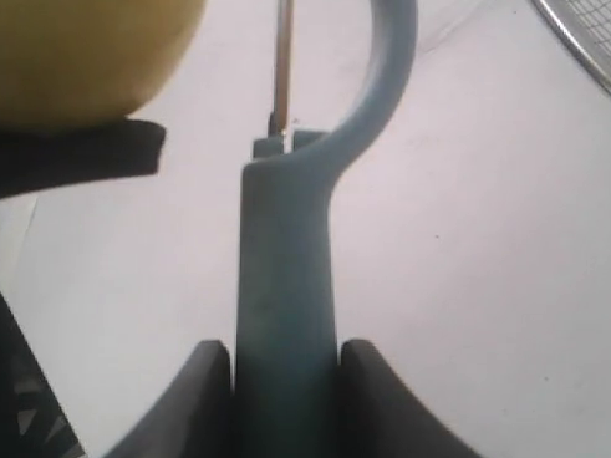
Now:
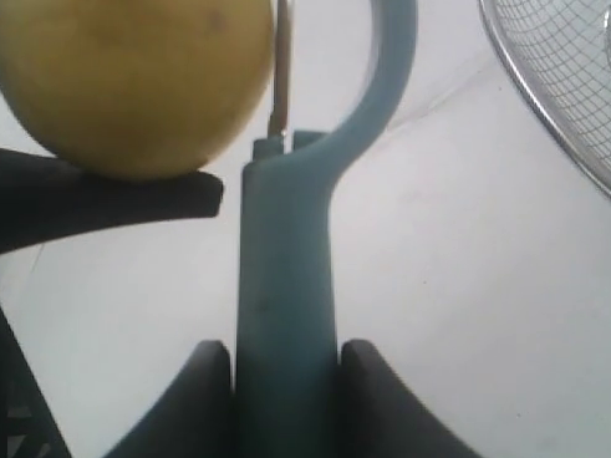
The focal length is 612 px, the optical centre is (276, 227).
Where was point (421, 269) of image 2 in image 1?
[433, 220]
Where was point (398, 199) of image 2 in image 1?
[407, 145]
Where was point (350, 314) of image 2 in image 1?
[358, 273]
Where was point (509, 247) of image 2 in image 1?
[531, 190]
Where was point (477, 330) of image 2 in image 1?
[497, 284]
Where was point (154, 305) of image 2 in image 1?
[154, 273]
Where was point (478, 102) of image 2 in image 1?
[492, 30]
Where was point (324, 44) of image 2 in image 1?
out of view
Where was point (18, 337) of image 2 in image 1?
[18, 312]
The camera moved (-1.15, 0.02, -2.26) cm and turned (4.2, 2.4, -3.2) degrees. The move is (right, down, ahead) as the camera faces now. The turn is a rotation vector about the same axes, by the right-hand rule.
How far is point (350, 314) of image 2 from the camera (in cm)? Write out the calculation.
In image 1: (358, 273)
Lens distortion: small
With the camera's turn undone = (358, 273) rotated by (-4.2, -2.4, 3.2) degrees = (329, 322)
Parallax in x = 329 - 350 = -21 px
Pixels from centre = 329 - 276 = 53 px
Depth = (focal length · move right - pixels from centre · move ahead) / parallax = (612 · (-1.15) - 53 · (-2.26)) / (-21) = (-703.8 - (-119.78)) / (-21) = -584.02 / (-21) = 27.8 cm
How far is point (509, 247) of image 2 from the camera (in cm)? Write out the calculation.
In image 1: (531, 190)
Lens distortion: small
With the camera's turn undone = (531, 190) rotated by (-4.2, -2.4, 3.2) degrees = (502, 248)
Parallax in x = 502 - 509 = -7 px, too small to triangulate
Depth by eye ≈ 26.6 cm
